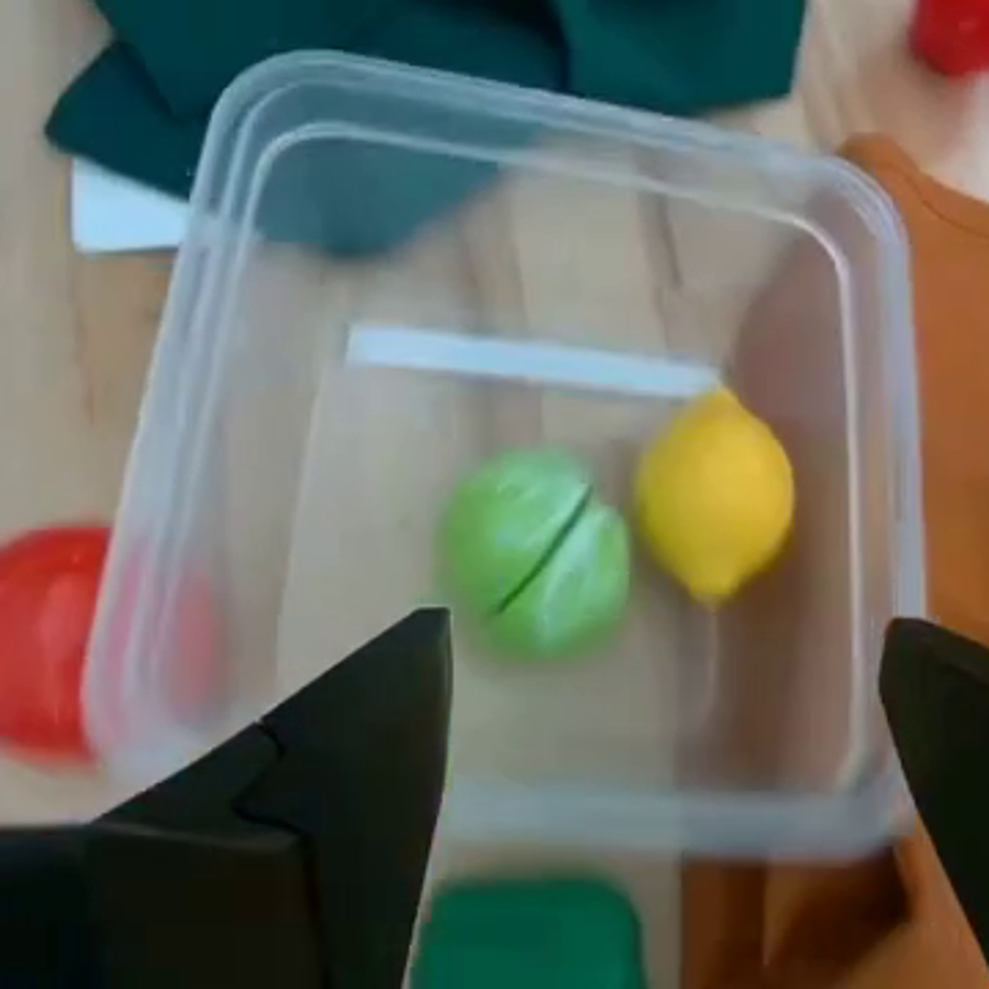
### Which side should I shove the yellow lemon from, left or right, so it slides out of the frame across the closer side edge?
[A] right [B] left
B

### Where would the yellow lemon land, top or bottom, once the image is given a quarter-turn clockwise?
[A] bottom [B] top
A

